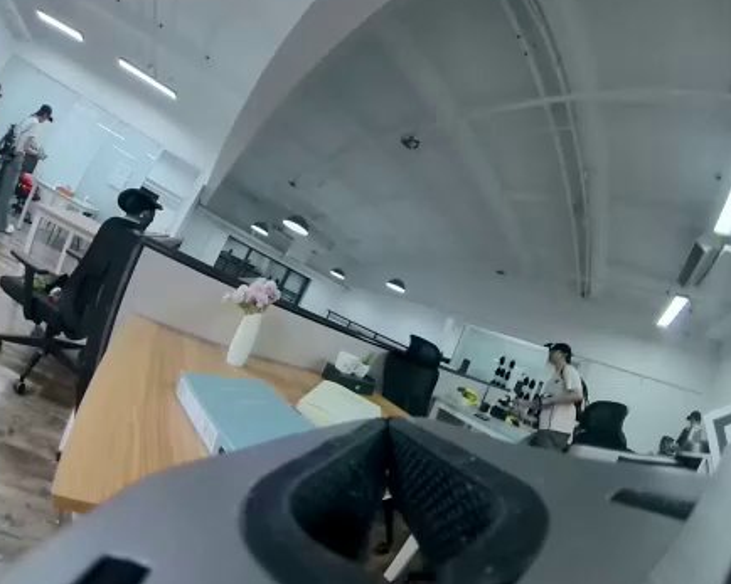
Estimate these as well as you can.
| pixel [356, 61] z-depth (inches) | 86 |
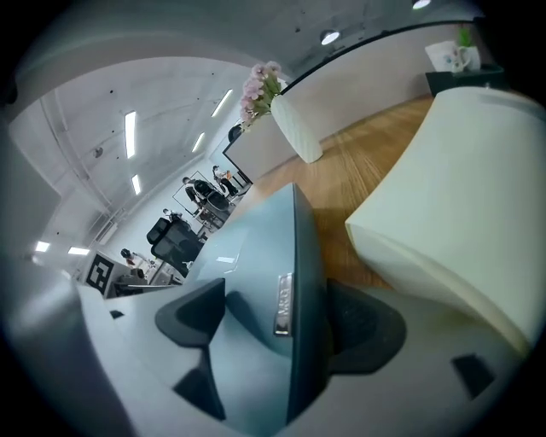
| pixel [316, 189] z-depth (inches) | 10 |
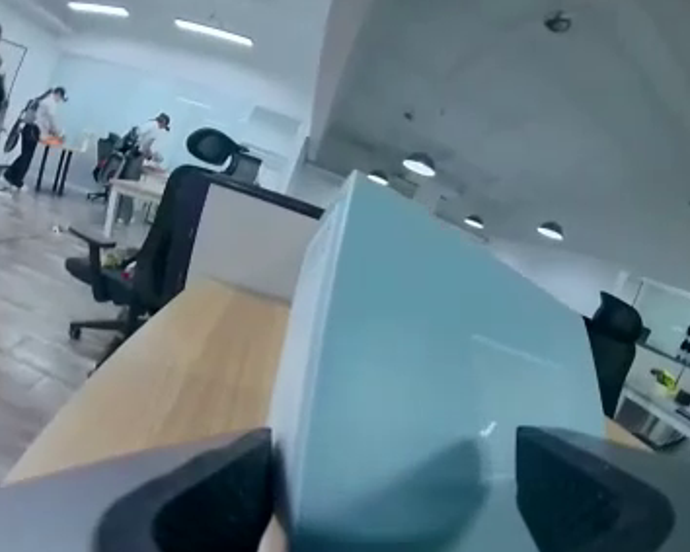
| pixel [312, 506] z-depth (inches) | 3 |
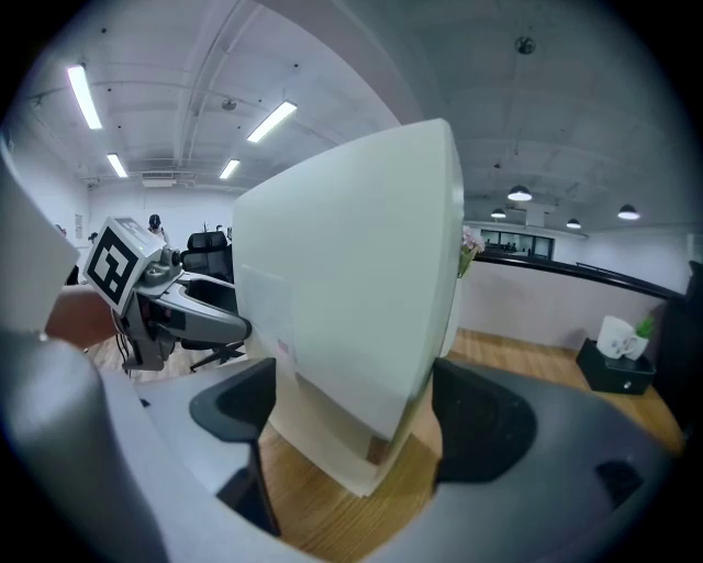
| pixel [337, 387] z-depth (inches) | 3 |
